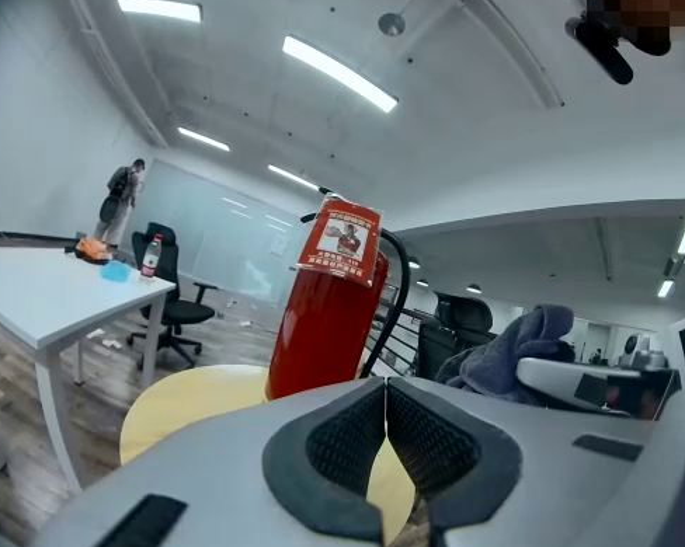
Q1. Estimate the real-world distance between the fire extinguisher at pixel [330, 303] and the spot at [465, 87]. (Unit: m) Use a full sentence. If it isn't there, say 'N/A'.
A1. The direct distance between the fire extinguisher at pixel [330, 303] and the spot at [465, 87] works out to 3.07 m.

Q2. What distance separates the spot at [564, 192] from the camera (m)? Use a full sentence.
A2. The spot at [564, 192] is at a depth of 1.09 m.

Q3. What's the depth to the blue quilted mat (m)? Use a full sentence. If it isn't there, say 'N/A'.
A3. N/A

